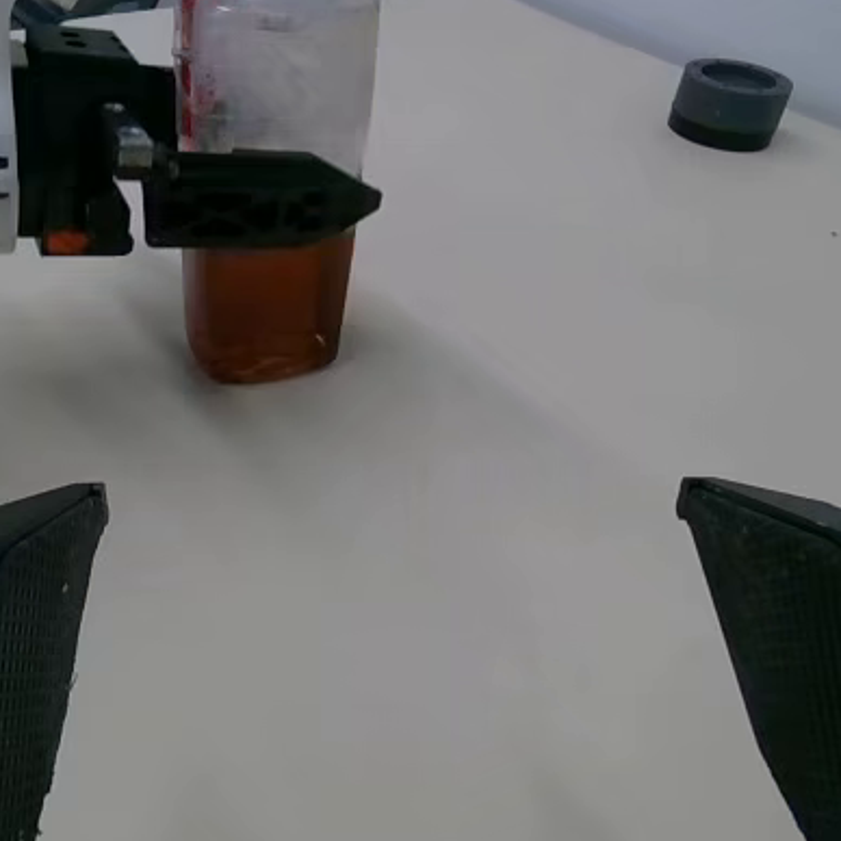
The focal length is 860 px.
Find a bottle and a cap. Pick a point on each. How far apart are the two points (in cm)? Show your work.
Bottle: at (274, 27), depth ~ 24.0 cm
Cap: at (733, 102), depth ~ 51.0 cm
Offset across the image ~ 27.7 cm
Depth offset = 51.0 - 24.0 = 27.0 cm
Straight-line distance = sqrt(offset across the image**2 + depth offset**2) = sqrt(27.7**2 + 27.0**2) = 38.7 cm
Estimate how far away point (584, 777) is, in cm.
20.0
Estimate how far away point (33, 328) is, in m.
0.328
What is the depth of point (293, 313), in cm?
30.6
